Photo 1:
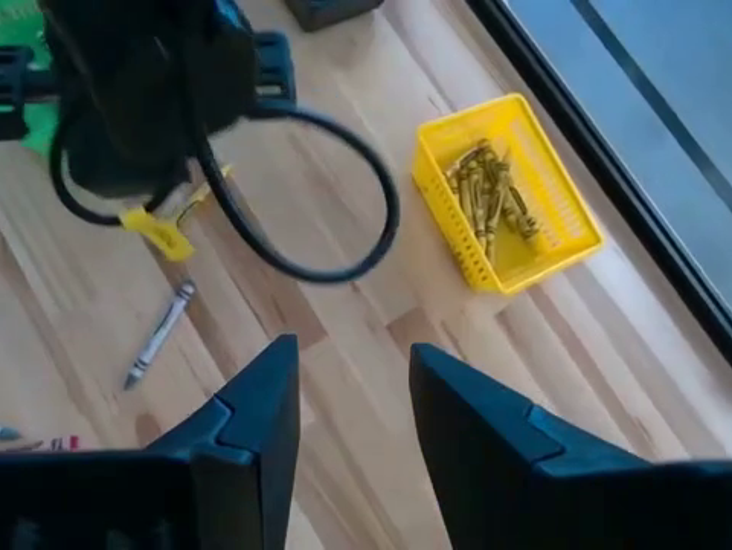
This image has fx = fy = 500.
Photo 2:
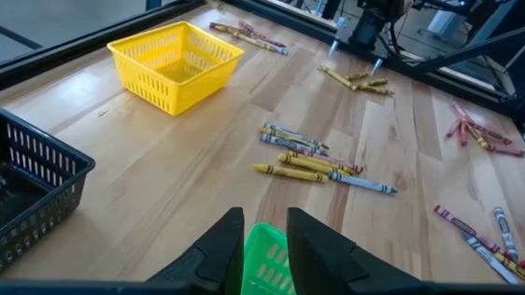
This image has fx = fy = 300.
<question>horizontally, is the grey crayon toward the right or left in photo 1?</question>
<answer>Left</answer>
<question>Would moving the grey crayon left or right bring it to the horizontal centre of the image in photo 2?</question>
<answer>Left</answer>
